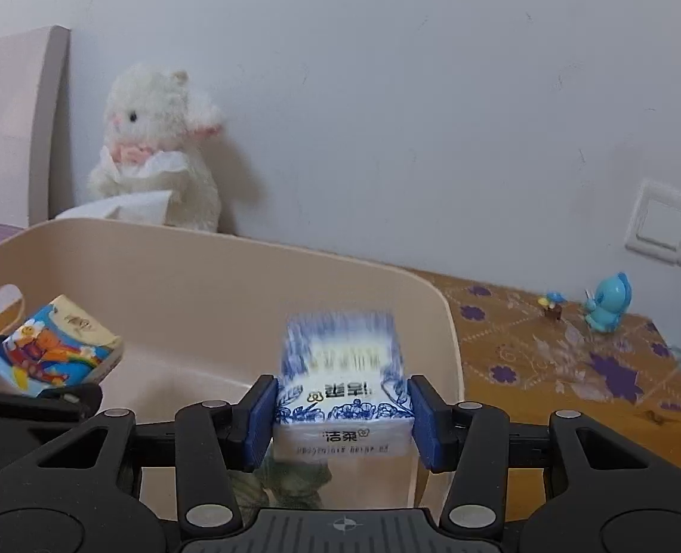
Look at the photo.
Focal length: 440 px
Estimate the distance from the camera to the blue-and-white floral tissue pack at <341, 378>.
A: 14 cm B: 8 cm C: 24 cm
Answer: A: 14 cm
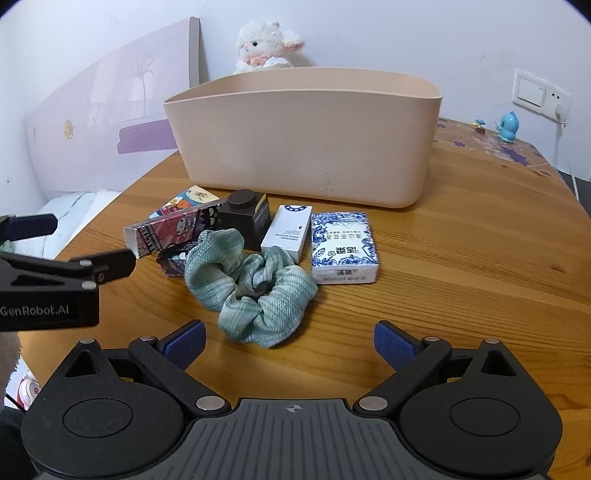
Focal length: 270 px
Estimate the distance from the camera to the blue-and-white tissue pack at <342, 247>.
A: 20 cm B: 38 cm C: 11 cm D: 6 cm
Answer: A: 20 cm
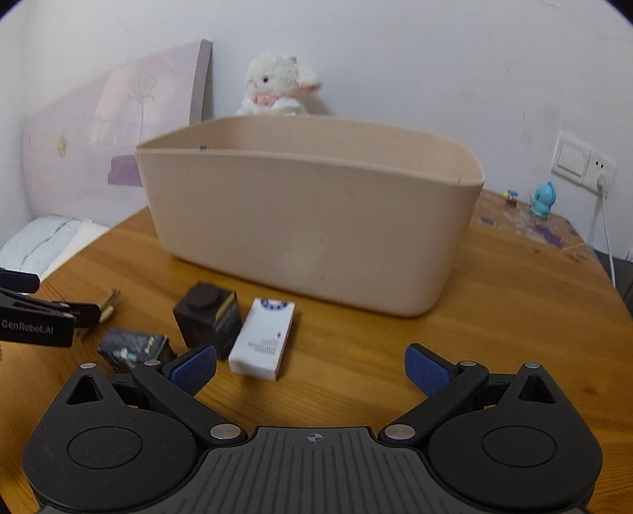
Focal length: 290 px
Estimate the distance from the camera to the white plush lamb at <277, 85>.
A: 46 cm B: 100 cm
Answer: A: 46 cm
